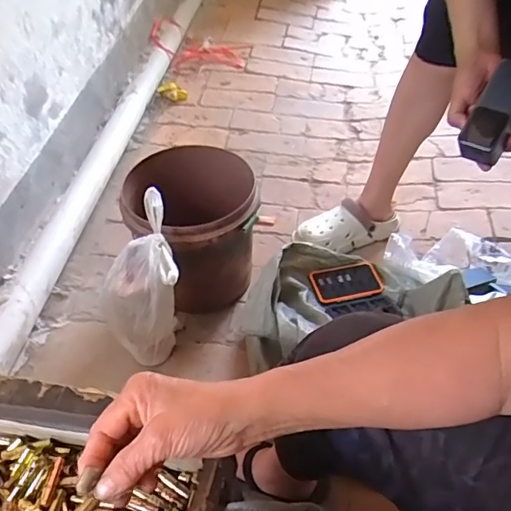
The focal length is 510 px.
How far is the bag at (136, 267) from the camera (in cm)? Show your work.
Edges: (150, 187), (146, 367)
Actual size ≈ 33.1 cm
Size in pixels = √((150 - 146)² + (367 - 187)²) = 180 px
Depth = focal length · actual size / size in pixels = 510 · 33.1 / 180 = 93.8 cm
